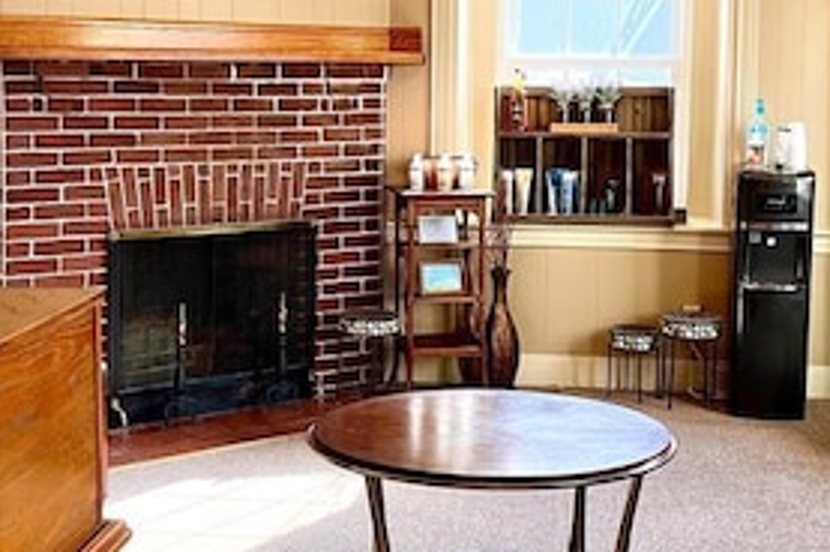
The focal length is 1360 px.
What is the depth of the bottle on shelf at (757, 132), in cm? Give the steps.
Edges: (760, 97), (755, 168)
True size ~ 28.5 cm
Size in pixels = sqrt((760 - 755)**2 + (168 - 97)**2) = 71 px
Depth = focal length * true size / size in pixels = 1360 * 28.5 / 71 = 545.9 cm
